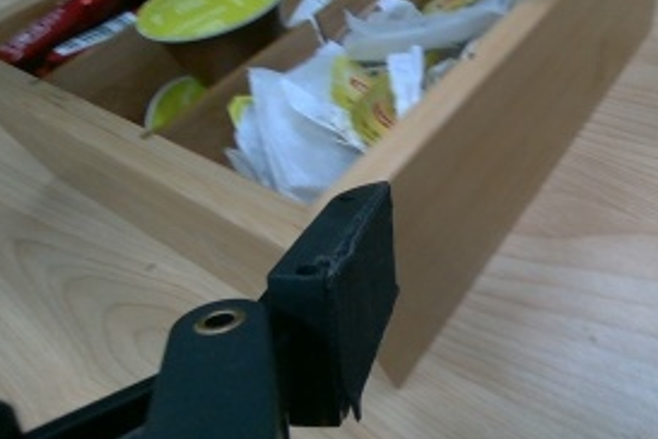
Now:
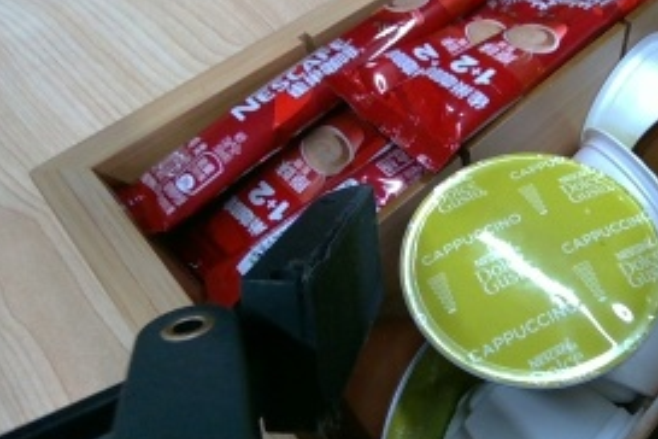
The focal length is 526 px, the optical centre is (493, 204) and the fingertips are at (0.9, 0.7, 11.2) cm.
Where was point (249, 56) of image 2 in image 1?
out of view
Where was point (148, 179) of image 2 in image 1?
[3, 47]
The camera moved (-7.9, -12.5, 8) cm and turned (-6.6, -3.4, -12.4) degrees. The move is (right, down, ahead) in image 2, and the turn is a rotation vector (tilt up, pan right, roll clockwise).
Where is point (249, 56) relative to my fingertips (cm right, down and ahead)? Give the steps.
In image 1: out of view, so can't triangulate
Estimated depth ~ 15.3 cm
Right of the camera = (x - centre x) * depth / focal length = (249 - 493) * 15.3 / 526 = -7.1 cm
Down from the camera = (y - centre y) * depth / focal length = (56 - 204) * 15.3 / 526 = -4.3 cm
Offset = (right, down, depth) - fingertips = (-7.1, -4.3, 15.3) - (0.9, 0.7, 11.2) = (-8.0, -5.0, 4.1) cm
Between the fingers? no
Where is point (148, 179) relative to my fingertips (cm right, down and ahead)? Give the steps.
In image 1: (3, 47)
Lens distortion: small
Without the rotation = (3, 47) rotated by (6.6, 3.4, 12.4) degrees = (85, -112)
Disparity in y = -112 - 179 = -291 px
Pixels from centre = -112 - 204 = -316 px
Depth = (focal length * move down - pixels from centre * move ahead) / disparity = (526 * (-12.5) - (-316) * 8) / (-291) = (-6575 - (-2528)) / (-291) = -4047 / (-291) = 13.9 cm
Right of the camera = (x - centre x) * depth / focal length = (148 - 493) * 13.9 / 526 = -9.1 cm
Down from the camera = (y - centre y) * depth / focal length = (179 - 204) * 13.9 / 526 = -0.7 cm
Offset = (right, down, depth) - fingertips = (-9.1, -0.7, 13.9) - (0.9, 0.7, 11.2) = (-10.0, -1.4, 2.7) cm
Between the fingers? no
